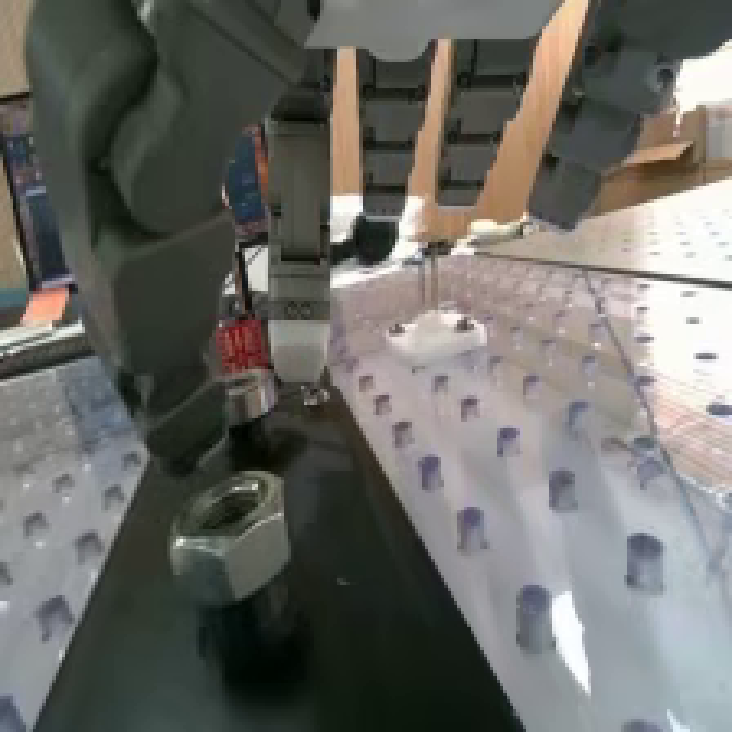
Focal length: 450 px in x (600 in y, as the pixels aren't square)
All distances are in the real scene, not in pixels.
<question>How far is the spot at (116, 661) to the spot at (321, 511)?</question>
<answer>Somewhere around 4.5 cm.</answer>
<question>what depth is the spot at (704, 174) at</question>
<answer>Somewhere near 238.9 cm.</answer>
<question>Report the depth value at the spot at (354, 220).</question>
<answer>Roughly 102.3 cm.</answer>
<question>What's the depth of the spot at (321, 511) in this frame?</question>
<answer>Estimated at 10.4 cm.</answer>
